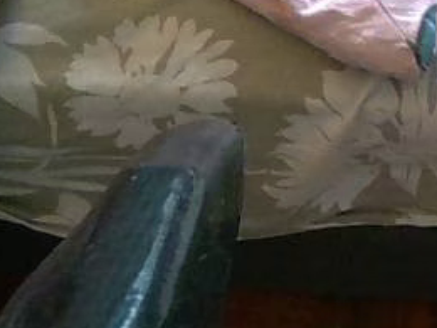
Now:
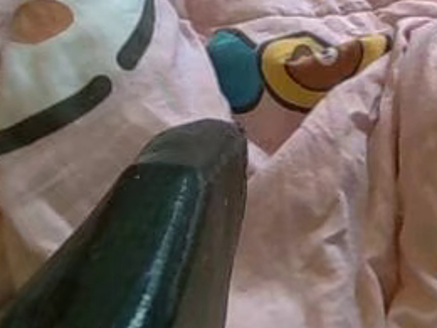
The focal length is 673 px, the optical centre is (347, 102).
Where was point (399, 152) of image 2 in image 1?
out of view
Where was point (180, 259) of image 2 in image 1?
on the gripper
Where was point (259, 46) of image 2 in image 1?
out of view
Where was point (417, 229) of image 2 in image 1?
out of view
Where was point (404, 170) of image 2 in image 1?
out of view
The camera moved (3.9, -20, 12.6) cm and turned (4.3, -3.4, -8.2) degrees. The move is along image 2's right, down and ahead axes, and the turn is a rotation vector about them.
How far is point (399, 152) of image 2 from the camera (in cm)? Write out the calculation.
In image 1: out of view, so can't triangulate
Estimated depth ≈ 31.8 cm
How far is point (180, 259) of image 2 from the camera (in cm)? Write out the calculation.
In image 1: it moves with the camera, so can't triangulate
Estimated depth ≈ 6.4 cm
